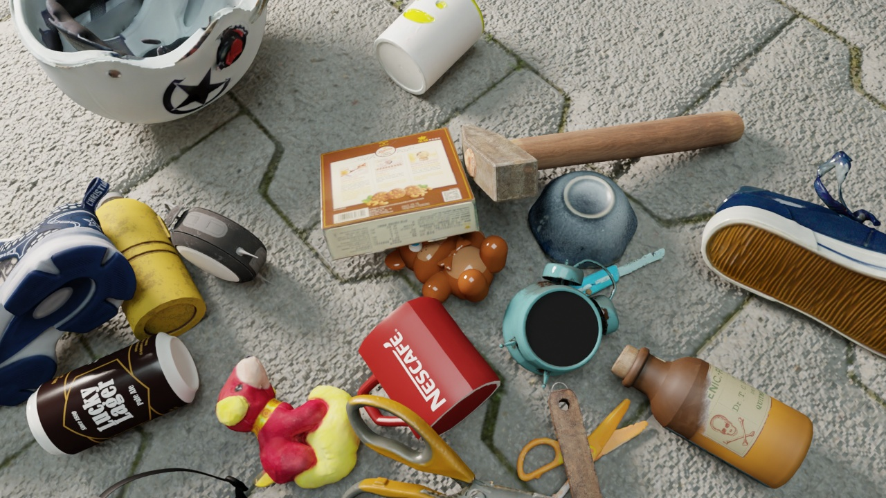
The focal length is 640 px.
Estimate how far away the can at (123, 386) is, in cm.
58.1
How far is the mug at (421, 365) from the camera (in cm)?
56.8
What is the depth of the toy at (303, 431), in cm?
56.7
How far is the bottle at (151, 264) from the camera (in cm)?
64.3
